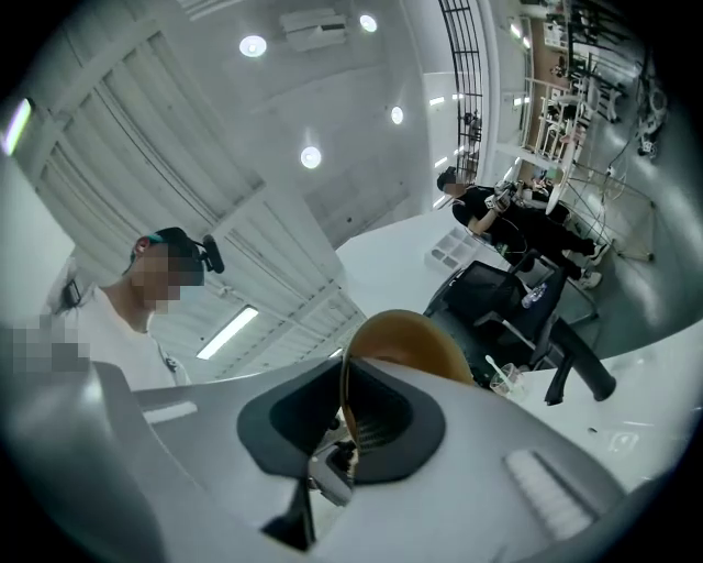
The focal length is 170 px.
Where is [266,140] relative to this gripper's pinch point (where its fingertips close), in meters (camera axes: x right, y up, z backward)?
(-0.700, 1.254, -1.028)

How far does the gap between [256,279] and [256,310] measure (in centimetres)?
42.4

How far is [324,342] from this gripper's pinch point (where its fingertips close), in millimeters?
4632

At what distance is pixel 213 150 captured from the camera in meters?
1.017

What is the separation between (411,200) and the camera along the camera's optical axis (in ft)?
24.201

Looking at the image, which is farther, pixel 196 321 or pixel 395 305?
pixel 395 305

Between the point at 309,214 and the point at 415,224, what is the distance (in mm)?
2779

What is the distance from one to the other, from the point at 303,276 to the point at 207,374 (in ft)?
9.525

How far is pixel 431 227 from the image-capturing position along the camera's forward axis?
11.105 ft

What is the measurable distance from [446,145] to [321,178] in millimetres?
6137

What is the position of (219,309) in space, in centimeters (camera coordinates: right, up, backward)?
(-177.7, -45.8, -196.5)

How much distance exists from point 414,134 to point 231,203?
6.972 meters

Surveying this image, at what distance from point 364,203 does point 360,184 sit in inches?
31.91

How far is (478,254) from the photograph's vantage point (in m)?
2.549

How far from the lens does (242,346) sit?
8.694 ft

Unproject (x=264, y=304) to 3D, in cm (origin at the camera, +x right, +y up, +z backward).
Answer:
(-128.5, -42.6, -241.7)

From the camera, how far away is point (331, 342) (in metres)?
4.329

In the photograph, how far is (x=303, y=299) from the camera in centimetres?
289.5

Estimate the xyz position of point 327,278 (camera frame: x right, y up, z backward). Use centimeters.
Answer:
(-33.9, -3.6, -295.1)

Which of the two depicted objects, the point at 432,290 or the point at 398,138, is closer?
the point at 432,290

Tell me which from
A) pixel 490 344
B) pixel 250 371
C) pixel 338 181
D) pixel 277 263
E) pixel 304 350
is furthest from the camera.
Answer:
pixel 338 181

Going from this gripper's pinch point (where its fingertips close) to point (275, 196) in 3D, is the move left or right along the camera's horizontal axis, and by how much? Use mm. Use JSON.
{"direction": "left", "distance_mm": 685}

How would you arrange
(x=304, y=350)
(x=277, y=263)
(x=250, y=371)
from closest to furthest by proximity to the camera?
(x=277, y=263) → (x=250, y=371) → (x=304, y=350)

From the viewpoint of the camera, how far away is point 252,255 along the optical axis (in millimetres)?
1862

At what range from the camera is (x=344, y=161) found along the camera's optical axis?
4.636 metres

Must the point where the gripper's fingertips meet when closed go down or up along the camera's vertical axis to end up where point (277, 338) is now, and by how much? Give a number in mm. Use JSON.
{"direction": "down", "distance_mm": 1078}
